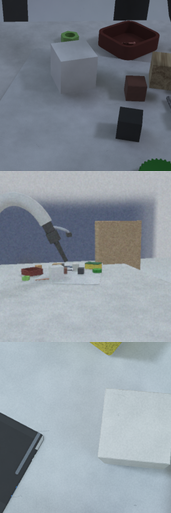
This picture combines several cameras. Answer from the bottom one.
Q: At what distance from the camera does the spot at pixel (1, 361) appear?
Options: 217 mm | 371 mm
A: 217 mm
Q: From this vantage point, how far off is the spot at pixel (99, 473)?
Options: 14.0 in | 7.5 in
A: 7.5 in
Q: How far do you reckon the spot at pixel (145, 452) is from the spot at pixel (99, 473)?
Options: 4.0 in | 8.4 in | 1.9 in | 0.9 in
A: 1.9 in
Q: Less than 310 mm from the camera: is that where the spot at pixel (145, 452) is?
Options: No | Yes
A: Yes
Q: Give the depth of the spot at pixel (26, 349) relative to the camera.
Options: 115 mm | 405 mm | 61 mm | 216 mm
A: 216 mm
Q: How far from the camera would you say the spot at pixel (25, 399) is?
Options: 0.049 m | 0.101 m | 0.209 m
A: 0.209 m
